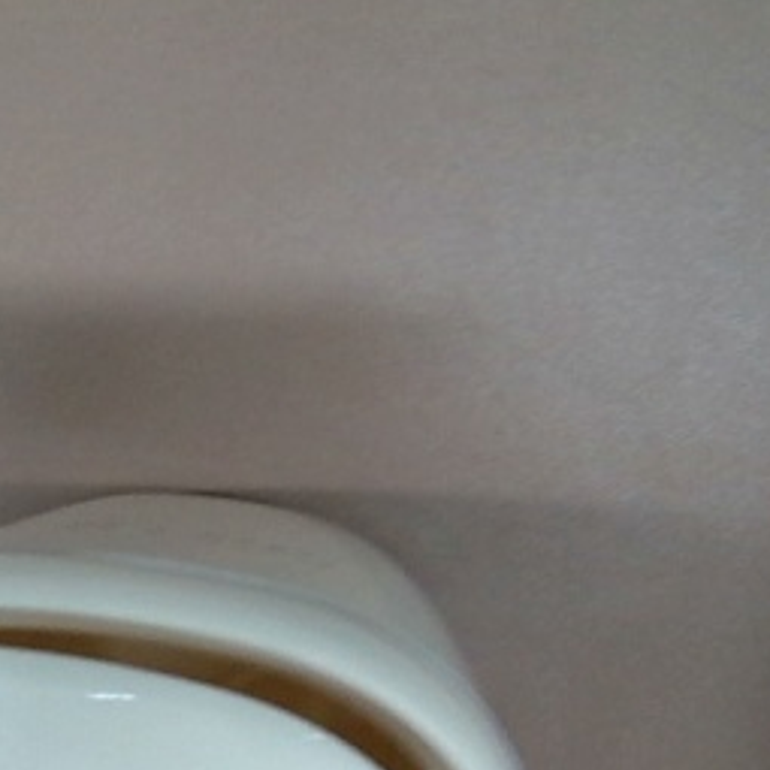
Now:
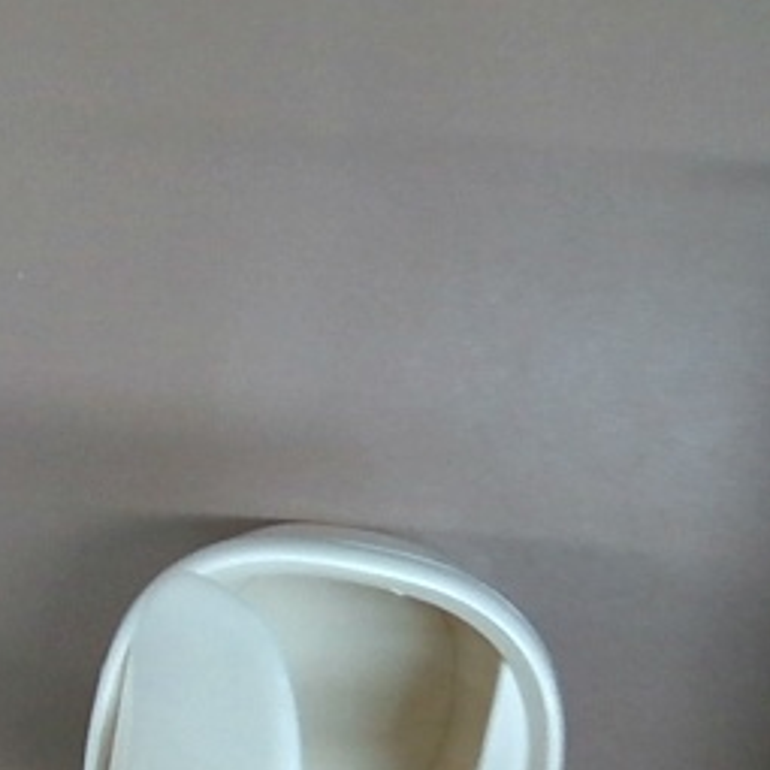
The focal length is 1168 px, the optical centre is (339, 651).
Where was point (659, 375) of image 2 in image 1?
[698, 228]
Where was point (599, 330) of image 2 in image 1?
[599, 158]
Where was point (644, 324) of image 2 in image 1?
[672, 144]
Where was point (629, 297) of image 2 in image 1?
[646, 100]
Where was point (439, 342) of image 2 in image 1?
[343, 192]
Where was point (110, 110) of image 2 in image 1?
out of view
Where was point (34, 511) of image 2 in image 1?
out of view
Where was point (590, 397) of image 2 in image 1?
[588, 268]
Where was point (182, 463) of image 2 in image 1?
out of view
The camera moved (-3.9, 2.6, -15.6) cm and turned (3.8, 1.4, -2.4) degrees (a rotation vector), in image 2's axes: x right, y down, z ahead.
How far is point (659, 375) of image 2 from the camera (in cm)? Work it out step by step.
Same point in image 1: (698, 228)
Lens distortion: small
Corrected for the turn = (698, 228) rotated by (-3.8, -1.4, 2.4) degrees = (675, 331)
Disparity in y = 331 - 375 = -44 px
Pixels from centre = 331 - 651 = -320 px
Depth = (focal length · move down - pixels from centre · move ahead) / disparity = (1168 · 2.6 - (-320) · (-15.6)) / (-44) = (3036.8 - 4992) / (-44) = -1955.2 / (-44) = 44.4 cm
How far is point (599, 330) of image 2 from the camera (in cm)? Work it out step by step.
Same point in image 1: (599, 158)
Lens distortion: small
Corrected for the turn = (599, 158) rotated by (-3.8, -1.4, 2.4) degrees = (581, 259)
Disparity in y = 259 - 330 = -71 px
Pixels from centre = 259 - 651 = -392 px
Depth = (focal length · move down - pixels from centre · move ahead) / disparity = (1168 · 2.6 - (-392) · (-15.6)) / (-71) = (3036.8 - 6115.2) / (-71) = -3078.4 / (-71) = 43.4 cm
